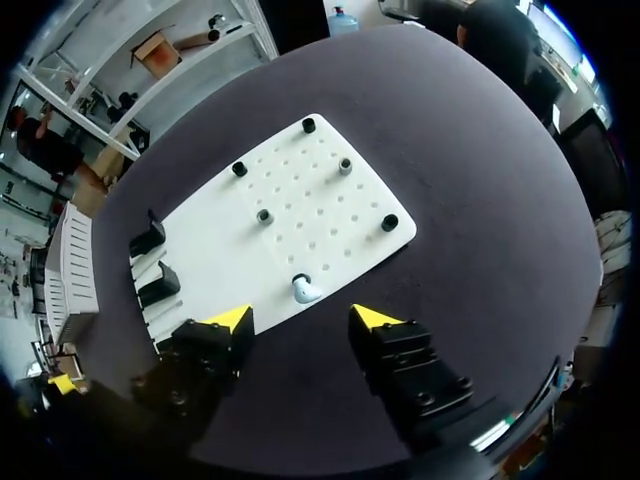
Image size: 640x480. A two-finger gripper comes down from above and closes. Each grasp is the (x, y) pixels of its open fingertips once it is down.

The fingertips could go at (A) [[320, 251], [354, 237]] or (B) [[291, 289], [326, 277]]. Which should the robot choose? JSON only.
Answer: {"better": "B", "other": "misses"}

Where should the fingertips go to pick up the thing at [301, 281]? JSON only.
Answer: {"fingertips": [[288, 295], [334, 282]]}

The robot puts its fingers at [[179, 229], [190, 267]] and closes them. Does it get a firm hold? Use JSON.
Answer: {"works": false, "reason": "finger_hits_object"}

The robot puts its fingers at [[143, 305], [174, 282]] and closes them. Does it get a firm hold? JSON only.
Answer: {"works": false, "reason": "finger_hits_object"}

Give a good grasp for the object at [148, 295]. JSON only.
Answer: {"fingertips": [[160, 270], [172, 307]]}

